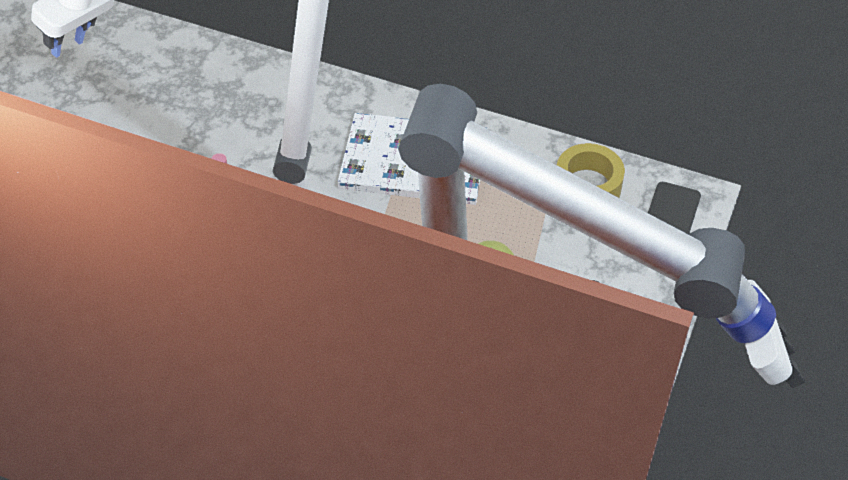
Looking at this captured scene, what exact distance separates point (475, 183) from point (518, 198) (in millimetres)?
673

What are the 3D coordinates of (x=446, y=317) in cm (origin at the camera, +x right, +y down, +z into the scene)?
(2.7, 9.4, 162.5)

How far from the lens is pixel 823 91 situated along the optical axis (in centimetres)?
335.1

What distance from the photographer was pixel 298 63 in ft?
6.192

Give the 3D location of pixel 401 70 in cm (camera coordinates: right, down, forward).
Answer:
(-5.7, -42.8, 339.0)

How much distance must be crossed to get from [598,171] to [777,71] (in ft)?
4.261

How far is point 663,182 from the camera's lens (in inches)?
89.03

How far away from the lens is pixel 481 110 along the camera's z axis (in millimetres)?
2373

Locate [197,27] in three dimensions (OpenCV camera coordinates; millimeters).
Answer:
(-422, -396, 2500)

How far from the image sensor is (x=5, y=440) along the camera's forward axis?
2525 millimetres

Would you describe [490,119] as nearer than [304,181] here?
No

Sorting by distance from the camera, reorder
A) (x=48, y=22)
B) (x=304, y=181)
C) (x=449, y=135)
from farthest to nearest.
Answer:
1. (x=304, y=181)
2. (x=48, y=22)
3. (x=449, y=135)

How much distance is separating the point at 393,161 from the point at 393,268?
0.705m

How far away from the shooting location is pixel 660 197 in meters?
2.241

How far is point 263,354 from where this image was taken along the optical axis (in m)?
1.876

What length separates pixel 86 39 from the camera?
2479 mm

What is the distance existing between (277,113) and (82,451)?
2.306 feet

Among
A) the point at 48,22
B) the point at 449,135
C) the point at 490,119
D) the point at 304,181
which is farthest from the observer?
the point at 490,119

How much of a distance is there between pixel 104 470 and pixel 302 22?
1.034 meters

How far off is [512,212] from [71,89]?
32.54 inches

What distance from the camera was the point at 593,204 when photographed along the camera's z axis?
5.135 ft

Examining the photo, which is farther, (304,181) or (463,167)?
(304,181)
